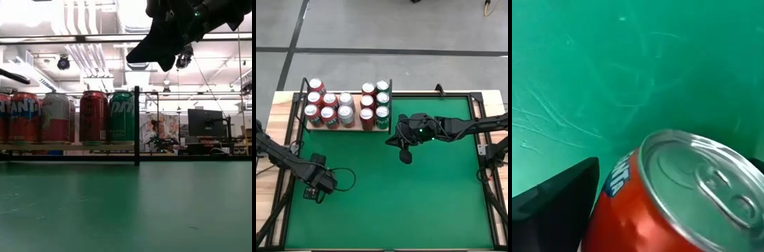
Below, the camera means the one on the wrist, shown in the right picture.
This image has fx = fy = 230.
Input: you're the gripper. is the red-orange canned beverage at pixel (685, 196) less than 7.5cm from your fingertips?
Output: yes
